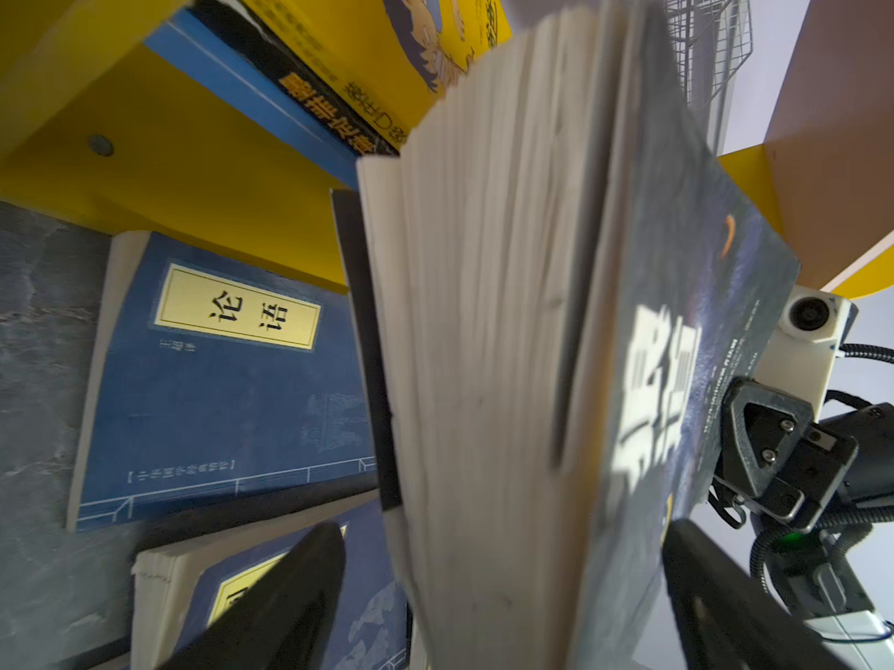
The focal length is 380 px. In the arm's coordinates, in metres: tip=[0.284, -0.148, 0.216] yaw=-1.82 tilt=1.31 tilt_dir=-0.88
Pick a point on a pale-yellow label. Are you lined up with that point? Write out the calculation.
Pale-yellow label: pixel (204, 303)
Spot straight below the gripper: (98, 532)
Error right in the image ≈ 0.004 m
Error up in the image ≈ 0.105 m
Image right, in the arm's axes = (cos(yaw), sin(yaw)) = (cos(-1.82), sin(-1.82)) = (-0.247, -0.969)
Image up, in the arm's axes = (-sin(yaw), cos(yaw)) = (0.969, -0.247)
Move = error right × image right + error up × image up = 0.004 × (-0.247, -0.969) + 0.105 × (0.969, -0.247) = (0.101, -0.030) m
New position = tip + move = (0.284, -0.148) + (0.101, -0.030) = (0.385, -0.178) m
Distance to move = √(0.101² + (-0.030)²) = 0.105 m
Lined up (within 0.02 m)? 0.105 ≥ 0.02, so no
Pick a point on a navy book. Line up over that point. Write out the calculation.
Navy book: pixel (226, 403)
Spot straight below the gripper: (98, 532)
Error right in the image ≈ 0.034 m
Error up in the image ≈ 0.061 m
Image right, in the arm's axes = (cos(yaw), sin(yaw)) = (cos(-1.82), sin(-1.82)) = (-0.247, -0.969)
Image up, in the arm's axes = (-sin(yaw), cos(yaw)) = (0.969, -0.247)
Move = error right × image right + error up × image up = 0.034 × (-0.247, -0.969) + 0.061 × (0.969, -0.247) = (0.051, -0.048) m
New position = tip + move = (0.284, -0.148) + (0.051, -0.048) = (0.335, -0.196) m
Distance to move = √(0.051² + (-0.048)²) = 0.070 m
Lined up already (within 0.02 m)? 0.070 ≥ 0.02, so no
